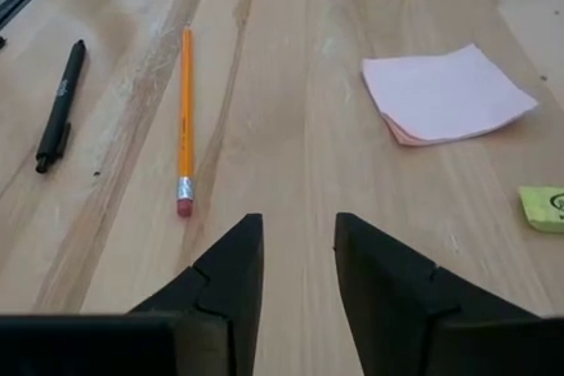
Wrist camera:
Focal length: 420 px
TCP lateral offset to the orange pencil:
left: 5.1 cm
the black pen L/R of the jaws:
left
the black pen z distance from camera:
25.6 cm
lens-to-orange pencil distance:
23.2 cm
